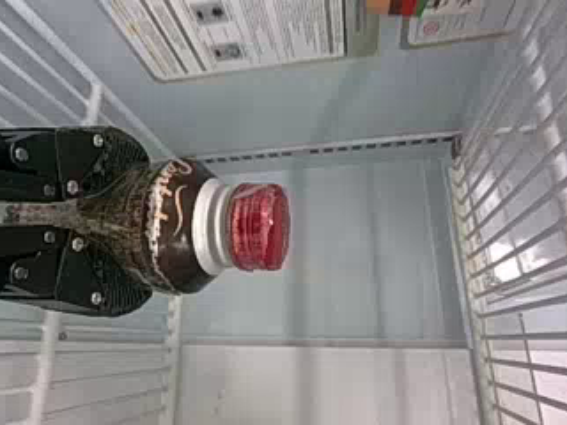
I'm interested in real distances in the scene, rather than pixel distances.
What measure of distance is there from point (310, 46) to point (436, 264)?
232mm

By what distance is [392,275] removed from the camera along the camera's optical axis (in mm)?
373

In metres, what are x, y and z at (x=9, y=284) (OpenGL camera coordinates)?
(-0.091, -0.024, -0.122)

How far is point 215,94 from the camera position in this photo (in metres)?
0.307

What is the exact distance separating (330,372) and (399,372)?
59mm

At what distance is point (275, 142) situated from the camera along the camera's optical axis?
14.98 inches

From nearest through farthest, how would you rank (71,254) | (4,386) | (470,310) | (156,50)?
(71,254) → (4,386) → (156,50) → (470,310)

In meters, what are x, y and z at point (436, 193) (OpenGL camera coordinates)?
(0.151, 0.019, -0.387)

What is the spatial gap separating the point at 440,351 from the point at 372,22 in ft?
0.877

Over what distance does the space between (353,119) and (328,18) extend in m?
0.119

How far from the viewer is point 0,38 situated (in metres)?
0.201

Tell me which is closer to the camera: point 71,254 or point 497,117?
point 71,254

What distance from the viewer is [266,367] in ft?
1.165

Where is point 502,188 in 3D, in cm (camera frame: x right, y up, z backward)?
(15.5, 1.7, -27.9)

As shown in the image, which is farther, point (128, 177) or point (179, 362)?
point (179, 362)

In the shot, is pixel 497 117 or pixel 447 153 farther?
pixel 447 153

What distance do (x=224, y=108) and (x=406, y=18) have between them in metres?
0.158

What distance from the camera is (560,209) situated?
19.1 centimetres

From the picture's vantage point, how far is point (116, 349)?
301mm

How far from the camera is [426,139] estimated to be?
370 mm

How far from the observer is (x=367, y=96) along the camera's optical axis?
12.29 inches

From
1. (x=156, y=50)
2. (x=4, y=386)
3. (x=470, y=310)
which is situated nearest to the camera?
(x=4, y=386)

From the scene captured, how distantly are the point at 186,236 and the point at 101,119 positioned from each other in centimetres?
19.5
